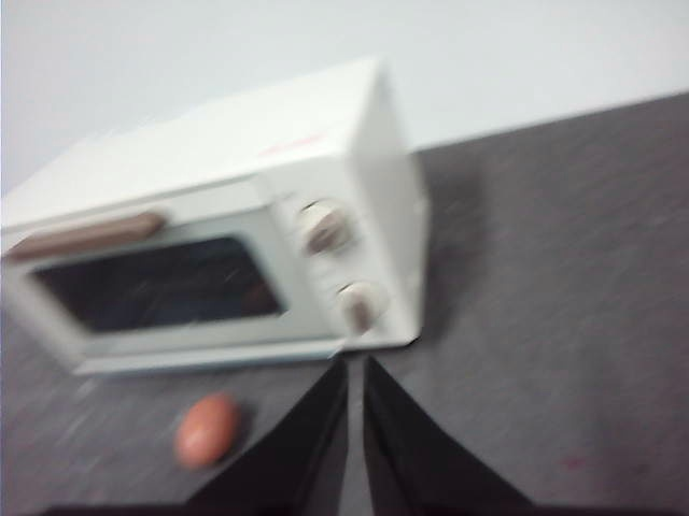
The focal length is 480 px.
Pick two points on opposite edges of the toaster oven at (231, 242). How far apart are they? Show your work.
Actual size ~ 40.9 cm
Edges: (8, 304), (424, 190)
Size in pixels = sqrt((424 - 8)**2 + (304 - 190)**2) = 431 px
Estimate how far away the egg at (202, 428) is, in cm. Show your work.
Actual size ~ 4.2 cm
Edges: (184, 418), (230, 444)
Size in pixels = sqrt((230 - 184)**2 + (444 - 418)**2) = 53 px
Depth = focal length * actual size / size in pixels = 480 * 4.2 / 53 = 38.0 cm
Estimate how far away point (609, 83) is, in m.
0.64
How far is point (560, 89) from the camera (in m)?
0.66
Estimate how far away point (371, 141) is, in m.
0.35
